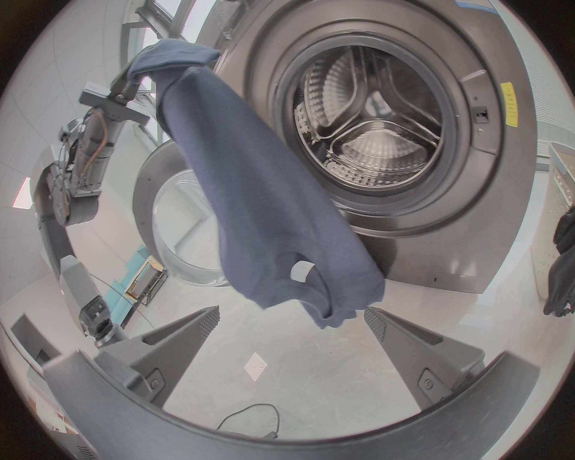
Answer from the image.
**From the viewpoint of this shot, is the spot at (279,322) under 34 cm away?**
no

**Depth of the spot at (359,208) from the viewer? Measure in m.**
0.324 m

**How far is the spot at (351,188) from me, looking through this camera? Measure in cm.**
36.7 cm

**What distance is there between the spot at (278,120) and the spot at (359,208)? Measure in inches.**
9.8 in

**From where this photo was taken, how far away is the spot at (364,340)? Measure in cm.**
37.6 cm

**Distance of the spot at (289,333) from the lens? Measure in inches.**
20.7 in

